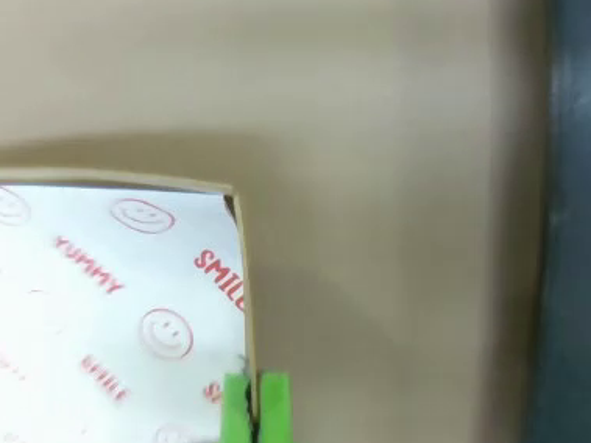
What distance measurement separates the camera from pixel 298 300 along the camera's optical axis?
0.643ft

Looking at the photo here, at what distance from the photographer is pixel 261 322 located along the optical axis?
19.8cm

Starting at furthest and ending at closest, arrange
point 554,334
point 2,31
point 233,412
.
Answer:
point 554,334 → point 2,31 → point 233,412

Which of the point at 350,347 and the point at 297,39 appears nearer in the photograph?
the point at 297,39

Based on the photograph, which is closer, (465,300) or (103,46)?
(103,46)

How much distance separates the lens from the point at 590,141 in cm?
17.3

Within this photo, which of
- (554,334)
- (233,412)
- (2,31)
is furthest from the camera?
(554,334)

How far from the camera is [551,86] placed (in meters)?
0.174

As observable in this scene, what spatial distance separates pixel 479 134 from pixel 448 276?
5.0 cm

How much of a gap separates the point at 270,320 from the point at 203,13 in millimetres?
107

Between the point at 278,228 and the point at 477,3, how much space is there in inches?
3.92

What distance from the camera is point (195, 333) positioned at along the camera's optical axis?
0.524 ft

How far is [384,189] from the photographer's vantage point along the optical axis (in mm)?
185

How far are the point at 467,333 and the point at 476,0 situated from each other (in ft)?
0.380

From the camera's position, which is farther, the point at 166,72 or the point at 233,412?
the point at 166,72

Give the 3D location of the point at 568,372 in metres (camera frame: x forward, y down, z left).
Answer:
(0.197, 0.056, -0.107)

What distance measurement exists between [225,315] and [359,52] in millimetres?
90

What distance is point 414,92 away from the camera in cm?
17.6

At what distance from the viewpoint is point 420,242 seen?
19.0cm

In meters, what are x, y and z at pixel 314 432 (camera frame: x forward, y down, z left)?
(0.212, 0.083, -0.008)

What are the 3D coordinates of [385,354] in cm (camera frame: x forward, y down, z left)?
(20.2, 4.8, -3.4)

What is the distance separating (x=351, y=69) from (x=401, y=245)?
61mm

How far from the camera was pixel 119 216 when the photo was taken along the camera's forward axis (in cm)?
14.7
